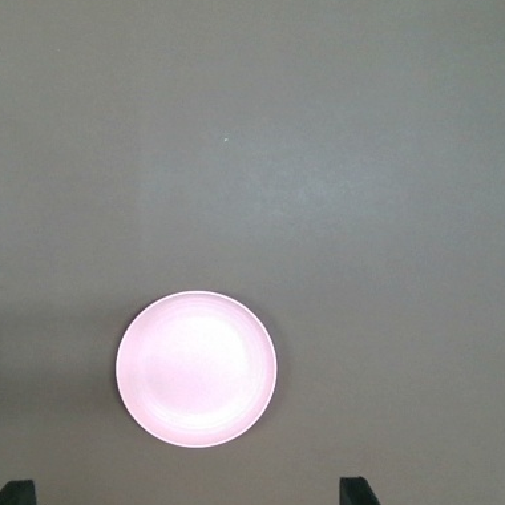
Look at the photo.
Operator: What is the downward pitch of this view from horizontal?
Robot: about 85 degrees
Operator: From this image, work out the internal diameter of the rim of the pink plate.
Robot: about 0.18m
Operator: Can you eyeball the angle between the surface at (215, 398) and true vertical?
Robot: about 89 degrees
